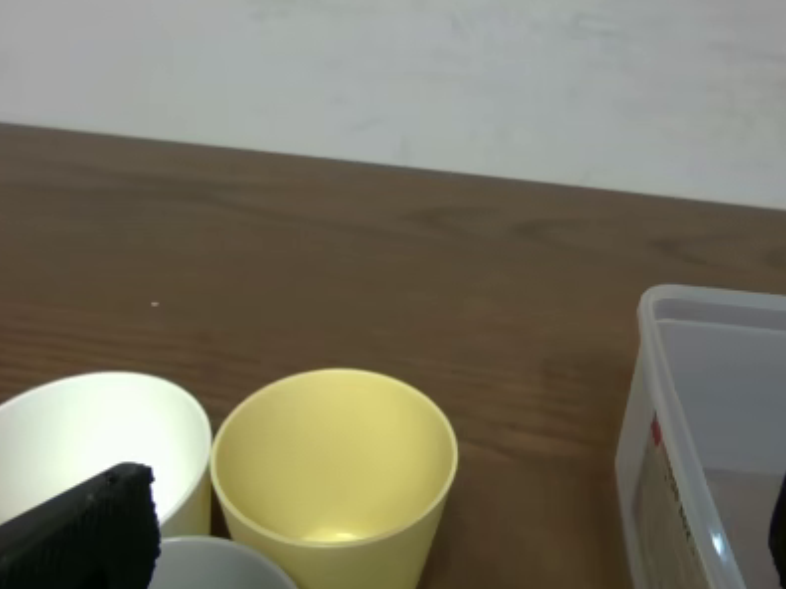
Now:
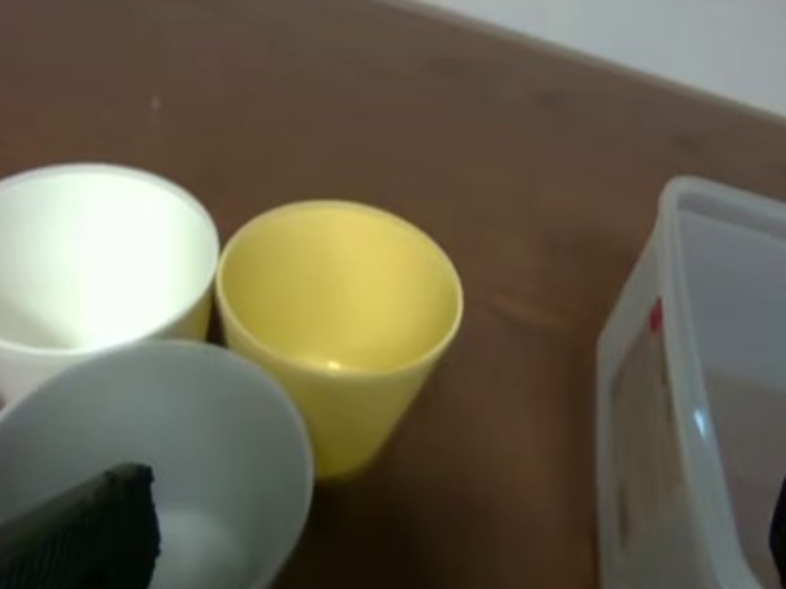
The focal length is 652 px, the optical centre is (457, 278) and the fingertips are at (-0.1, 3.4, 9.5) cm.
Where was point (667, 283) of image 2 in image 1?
[658, 395]
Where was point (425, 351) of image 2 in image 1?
[427, 503]
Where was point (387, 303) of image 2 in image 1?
[384, 461]
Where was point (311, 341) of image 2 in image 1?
[313, 514]
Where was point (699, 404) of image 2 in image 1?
[711, 513]
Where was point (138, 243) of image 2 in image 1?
[133, 443]
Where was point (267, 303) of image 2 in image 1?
[263, 483]
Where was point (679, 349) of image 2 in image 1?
[681, 462]
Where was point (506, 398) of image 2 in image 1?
[528, 540]
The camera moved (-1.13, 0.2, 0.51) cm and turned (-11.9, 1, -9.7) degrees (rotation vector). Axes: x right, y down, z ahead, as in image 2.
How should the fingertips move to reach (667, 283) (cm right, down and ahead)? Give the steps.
Match in image 1: (658, 395)
Lens distortion: small
With the camera's turn undone = (658, 395) rotated by (11.9, -1, 9.7) degrees = (631, 289)
Disparity in x = 631 - 667 = -36 px
Pixels from centre = 631 - 457 = 174 px
Depth = (focal length × move right - pixels from centre × move ahead) / disparity = (652 × (-1.13) - 174 × 0.51) / (-36) = (-736.76 - 88.74) / (-36) = -825.5 / (-36) = 22.9 cm
Right of the camera = (x - centre x) × depth / focal length = (667 - 457) × 22.9 / 652 = 7.4 cm
Down from the camera = (y - centre y) × depth / focal length = (283 - 278) × 22.9 / 652 = 0.2 cm
From the fingertips = (right, down, depth) - fingertips = (7.4, 0.2, 22.9) - (-0.1, 3.4, 9.5) = (7.5, -3.2, 13.4) cm
Between the fingers? no
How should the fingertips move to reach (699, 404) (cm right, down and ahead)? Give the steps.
Match in image 1: (711, 513)
Lens distortion: small
With the camera's turn undone = (711, 513) rotated by (11.9, -1, 9.7) degrees = (655, 404)
Disparity in x = 655 - 699 = -44 px
Pixels from centre = 655 - 457 = 198 px
Depth = (focal length × move right - pixels from centre × move ahead) / disparity = (652 × (-1.13) - 198 × 0.51) / (-44) = (-736.76 - 100.98) / (-44) = -837.74 / (-44) = 19.0 cm
Right of the camera = (x - centre x) × depth / focal length = (699 - 457) × 19.0 / 652 = 7.1 cm
Down from the camera = (y - centre y) × depth / focal length = (404 - 278) × 19.0 / 652 = 3.7 cm
From the fingertips = (right, down, depth) - fingertips = (7.1, 3.7, 19.0) - (-0.1, 3.4, 9.5) = (7.2, 0.3, 9.5) cm
Between the fingers? no
